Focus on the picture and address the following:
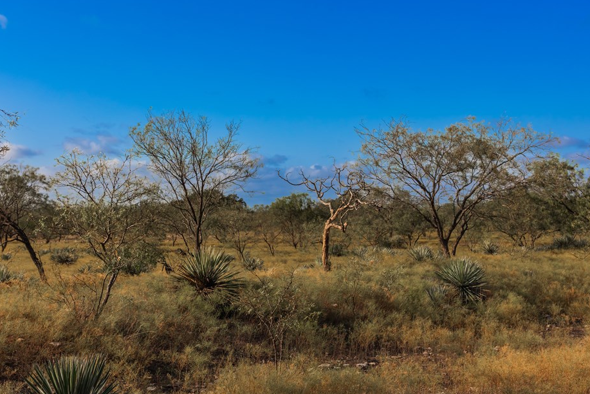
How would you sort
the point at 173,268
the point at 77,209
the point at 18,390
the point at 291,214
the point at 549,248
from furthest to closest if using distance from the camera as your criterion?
the point at 291,214
the point at 549,248
the point at 173,268
the point at 77,209
the point at 18,390

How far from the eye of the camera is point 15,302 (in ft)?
36.5

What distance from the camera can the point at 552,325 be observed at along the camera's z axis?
45.7 feet

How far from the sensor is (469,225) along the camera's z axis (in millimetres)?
37726

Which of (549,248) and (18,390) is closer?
(18,390)

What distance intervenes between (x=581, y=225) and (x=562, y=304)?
17.4 feet

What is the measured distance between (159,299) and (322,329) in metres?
5.11

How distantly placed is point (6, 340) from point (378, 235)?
3294cm

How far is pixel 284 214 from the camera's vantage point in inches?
1709

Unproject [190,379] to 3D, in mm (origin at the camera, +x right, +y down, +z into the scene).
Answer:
(-2271, 3985, 8763)

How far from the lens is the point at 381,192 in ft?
77.7

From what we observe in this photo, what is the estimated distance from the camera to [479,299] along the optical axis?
15087mm

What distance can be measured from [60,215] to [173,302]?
14.3 ft

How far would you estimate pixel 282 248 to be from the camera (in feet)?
144

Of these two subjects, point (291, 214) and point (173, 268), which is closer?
point (173, 268)

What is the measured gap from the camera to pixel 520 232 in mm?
33982

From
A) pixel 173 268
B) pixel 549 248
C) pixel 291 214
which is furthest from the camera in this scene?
pixel 291 214

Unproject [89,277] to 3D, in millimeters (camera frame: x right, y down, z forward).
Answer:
(-6923, 2713, 13705)

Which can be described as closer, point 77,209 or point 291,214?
point 77,209

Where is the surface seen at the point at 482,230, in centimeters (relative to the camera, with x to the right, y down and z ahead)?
(1855, 335, 3901)

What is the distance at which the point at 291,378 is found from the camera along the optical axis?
7659mm

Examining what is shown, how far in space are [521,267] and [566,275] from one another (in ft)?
6.34

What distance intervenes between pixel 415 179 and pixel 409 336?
12.9 metres
